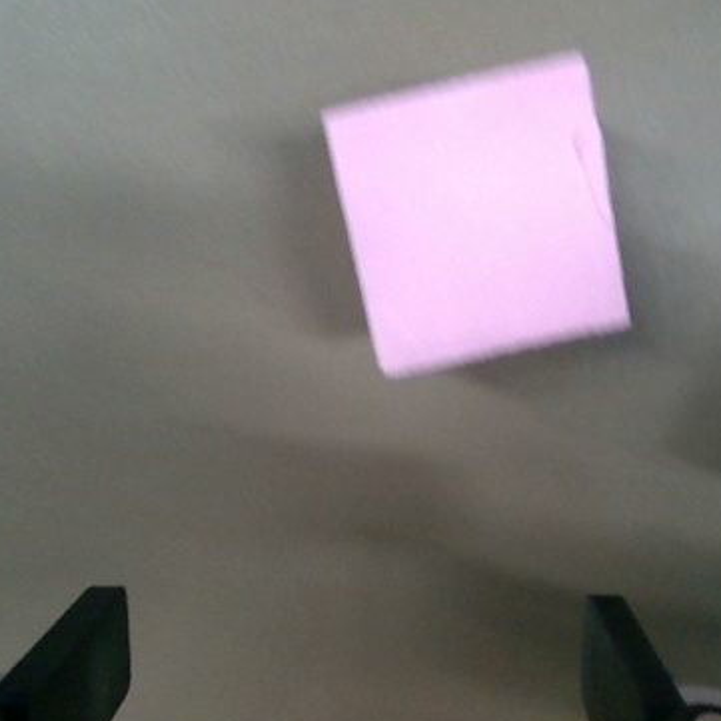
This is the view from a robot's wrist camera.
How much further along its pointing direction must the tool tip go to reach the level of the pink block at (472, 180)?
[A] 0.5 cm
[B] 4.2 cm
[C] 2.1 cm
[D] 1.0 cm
C
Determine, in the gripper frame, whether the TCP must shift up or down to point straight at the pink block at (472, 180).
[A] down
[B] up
B
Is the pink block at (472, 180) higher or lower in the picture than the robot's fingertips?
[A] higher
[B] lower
A
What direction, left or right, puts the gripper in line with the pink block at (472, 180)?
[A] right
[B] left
A
